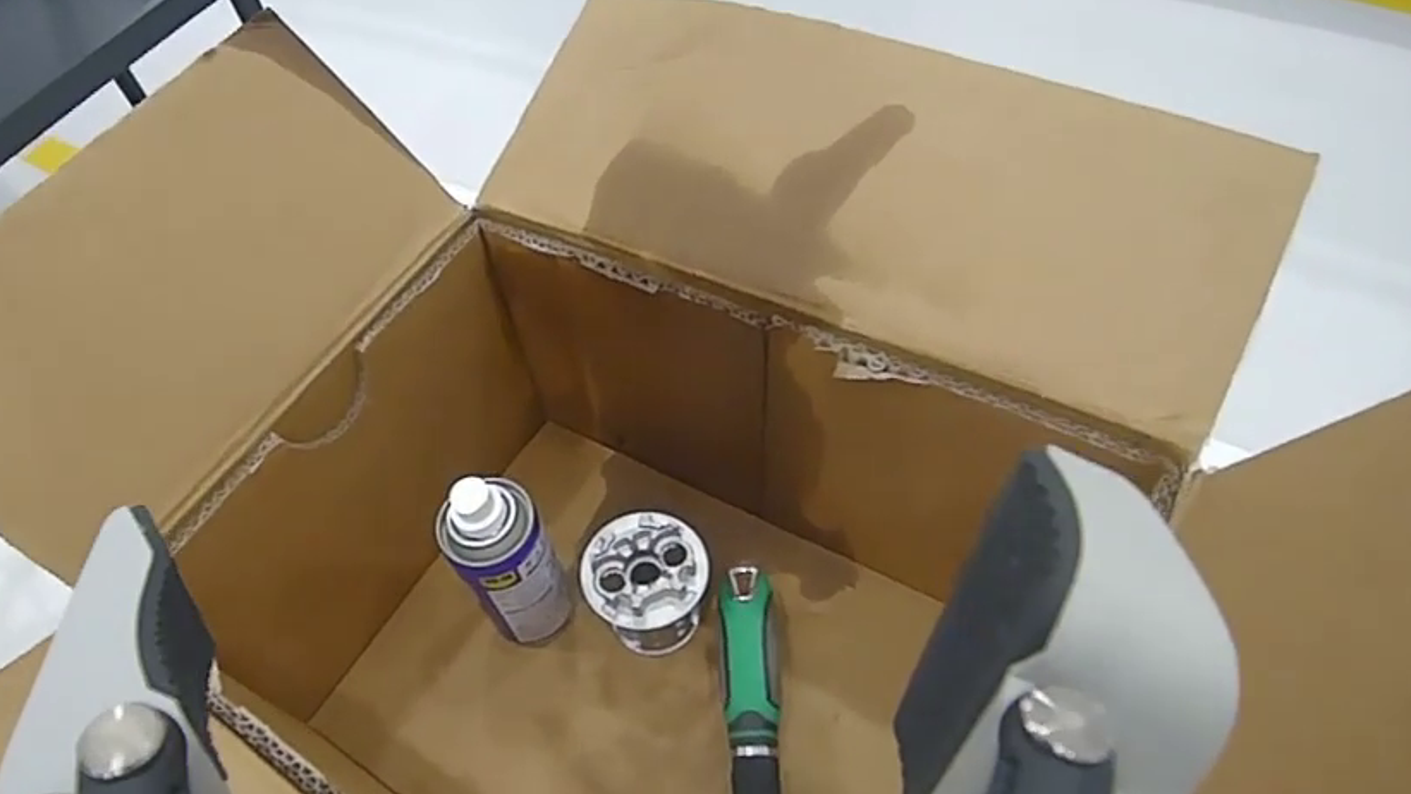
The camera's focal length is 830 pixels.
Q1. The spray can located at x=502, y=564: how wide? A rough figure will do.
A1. 4 cm.

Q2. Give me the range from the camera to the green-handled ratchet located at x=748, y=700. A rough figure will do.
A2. 36 cm.

